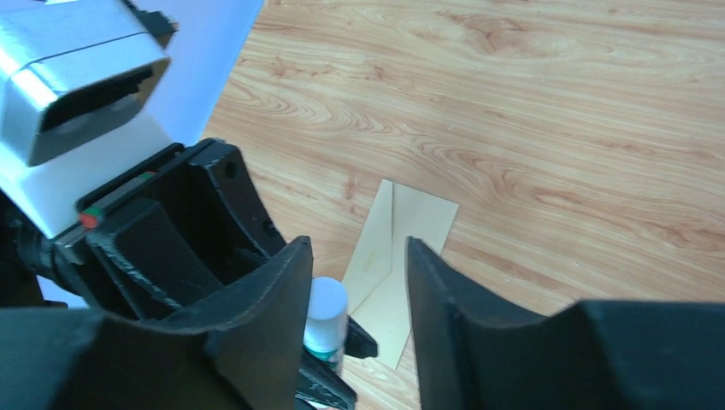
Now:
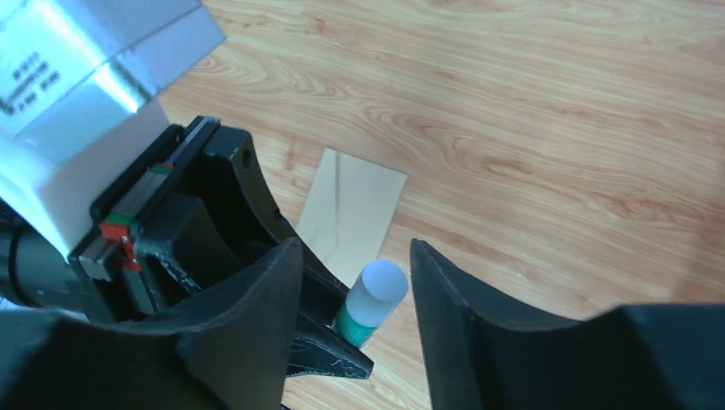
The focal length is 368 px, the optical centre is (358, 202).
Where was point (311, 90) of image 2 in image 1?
[370, 128]
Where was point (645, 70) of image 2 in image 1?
[693, 106]
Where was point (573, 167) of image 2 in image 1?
[623, 198]
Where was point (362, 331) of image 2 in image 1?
moved
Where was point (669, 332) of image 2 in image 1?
on the gripper
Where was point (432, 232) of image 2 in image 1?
[483, 258]
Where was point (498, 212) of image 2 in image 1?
[548, 240]
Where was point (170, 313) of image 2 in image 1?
on the gripper
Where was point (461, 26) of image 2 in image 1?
[508, 70]
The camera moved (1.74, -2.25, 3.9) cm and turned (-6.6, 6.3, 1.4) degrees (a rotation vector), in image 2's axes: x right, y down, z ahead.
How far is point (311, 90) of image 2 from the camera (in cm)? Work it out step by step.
Same point in image 1: (370, 128)
Lens distortion: small
With the camera's turn undone = (370, 128) rotated by (6.6, -6.3, -1.4) degrees = (327, 83)
Parallax in x = 327 − 311 = 16 px
Pixels from centre = 327 − 358 = -31 px
Depth = (focal length × move right − pixels from centre × move ahead) / parallax = (368 × 1.74 − (-31) × 3.9) / 16 = (640.32 − (-120.9)) / 16 = 761.22 / 16 = 47.6 cm
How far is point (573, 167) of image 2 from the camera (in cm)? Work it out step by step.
Same point in image 1: (623, 198)
Lens distortion: small
With the camera's turn undone = (623, 198) rotated by (6.6, -6.3, -1.4) degrees = (567, 151)
Parallax in y = 151 − 167 = -16 px
Pixels from centre = 151 − 202 = -51 px
Depth = (focal length × move down − pixels from centre × move ahead) / parallax = (368 × (-2.25) − (-51) × 3.9) / (-16) = (-828 − (-198.9)) / (-16) = -629.1 / (-16) = 39.3 cm
